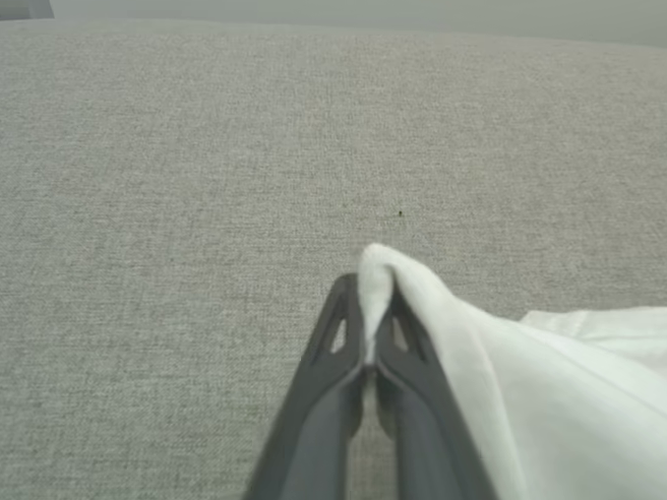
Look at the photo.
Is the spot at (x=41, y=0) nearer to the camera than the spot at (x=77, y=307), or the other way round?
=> The spot at (x=77, y=307)
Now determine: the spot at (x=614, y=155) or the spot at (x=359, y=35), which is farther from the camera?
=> The spot at (x=359, y=35)
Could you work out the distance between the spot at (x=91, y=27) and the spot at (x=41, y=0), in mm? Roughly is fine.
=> 329 millimeters
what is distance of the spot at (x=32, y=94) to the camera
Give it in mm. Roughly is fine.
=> 264 millimeters
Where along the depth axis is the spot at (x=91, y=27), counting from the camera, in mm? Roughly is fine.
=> 339 millimeters
